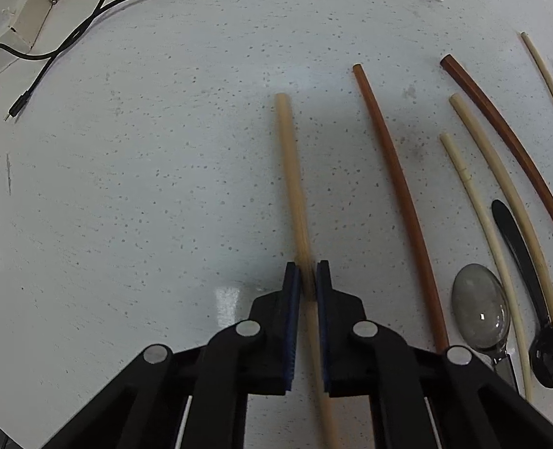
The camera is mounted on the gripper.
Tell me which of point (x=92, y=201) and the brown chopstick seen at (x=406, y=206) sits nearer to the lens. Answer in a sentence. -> That would be the brown chopstick seen at (x=406, y=206).
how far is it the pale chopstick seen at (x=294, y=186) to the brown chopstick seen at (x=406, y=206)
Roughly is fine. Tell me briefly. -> Around 54 mm.
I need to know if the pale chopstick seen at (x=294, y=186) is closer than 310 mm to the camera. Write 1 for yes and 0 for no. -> 1
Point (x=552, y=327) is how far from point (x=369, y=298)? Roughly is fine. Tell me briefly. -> roughly 123 mm
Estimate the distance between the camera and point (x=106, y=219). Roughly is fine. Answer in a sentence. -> It's roughly 150 mm from the lens.
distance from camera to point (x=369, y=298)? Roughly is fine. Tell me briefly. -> Around 133 mm.
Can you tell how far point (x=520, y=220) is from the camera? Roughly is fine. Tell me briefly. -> Roughly 122 mm.
